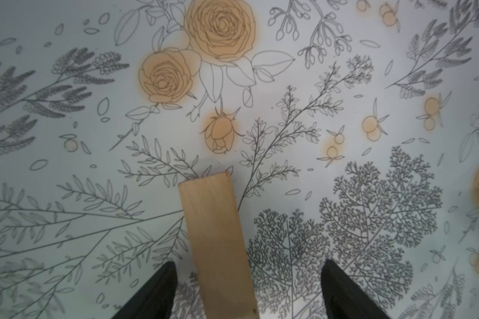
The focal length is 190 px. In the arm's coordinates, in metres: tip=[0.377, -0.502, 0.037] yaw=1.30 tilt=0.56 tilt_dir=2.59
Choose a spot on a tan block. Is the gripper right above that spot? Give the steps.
Tan block: at (220, 249)
Where the gripper would land: (246, 269)
Error right in the picture ≈ -0.013 m
Error up in the picture ≈ 0.012 m
Picture right, in the arm's axes = (cos(yaw), sin(yaw)) = (cos(1.30), sin(1.30)) = (0.267, 0.964)
Picture up, in the arm's axes = (-sin(yaw), cos(yaw)) = (-0.964, 0.267)
Move = error right · picture right + error up · picture up = -0.013 · (0.267, 0.964) + 0.012 · (-0.964, 0.267) = (-0.015, -0.009) m
Target = tip + move = (0.377, -0.502) + (-0.015, -0.009) = (0.362, -0.511) m
Distance to move = √((-0.015)² + (-0.009)²) = 0.017 m
Lined up (within 0.02 m)? 0.017 < 0.02, so yes
